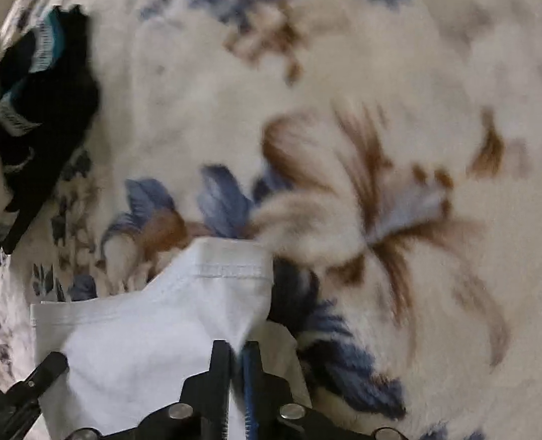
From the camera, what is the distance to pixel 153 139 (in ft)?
0.714

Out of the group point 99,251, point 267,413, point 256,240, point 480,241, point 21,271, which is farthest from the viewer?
point 21,271

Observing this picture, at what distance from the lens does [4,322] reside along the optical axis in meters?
0.371

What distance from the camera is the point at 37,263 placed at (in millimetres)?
302

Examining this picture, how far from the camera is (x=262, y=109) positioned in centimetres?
17.6

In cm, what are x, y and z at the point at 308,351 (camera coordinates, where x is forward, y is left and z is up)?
(15.1, -2.1, -6.8)

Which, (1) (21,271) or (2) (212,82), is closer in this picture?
(2) (212,82)

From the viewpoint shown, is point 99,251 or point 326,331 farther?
point 99,251

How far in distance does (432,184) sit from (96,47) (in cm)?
35.7

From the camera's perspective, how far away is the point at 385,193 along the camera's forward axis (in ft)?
0.459

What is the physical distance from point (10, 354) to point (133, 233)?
0.437 metres

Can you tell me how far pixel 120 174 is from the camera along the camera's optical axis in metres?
0.232

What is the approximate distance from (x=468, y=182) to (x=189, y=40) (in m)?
0.213

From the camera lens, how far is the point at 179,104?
0.682ft

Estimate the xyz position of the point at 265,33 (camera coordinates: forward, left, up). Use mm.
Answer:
(178, 0, 123)

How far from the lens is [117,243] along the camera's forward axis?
8.91 inches

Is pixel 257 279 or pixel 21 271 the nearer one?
pixel 257 279

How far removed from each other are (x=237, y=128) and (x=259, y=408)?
0.154 m

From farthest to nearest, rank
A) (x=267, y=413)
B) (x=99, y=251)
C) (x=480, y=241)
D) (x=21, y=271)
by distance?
1. (x=21, y=271)
2. (x=99, y=251)
3. (x=480, y=241)
4. (x=267, y=413)

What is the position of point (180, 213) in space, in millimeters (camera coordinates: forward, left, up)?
(199, 59, 5)

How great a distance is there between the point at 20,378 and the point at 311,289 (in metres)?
0.523

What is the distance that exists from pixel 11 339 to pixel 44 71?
0.429m

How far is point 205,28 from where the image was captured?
0.666 ft
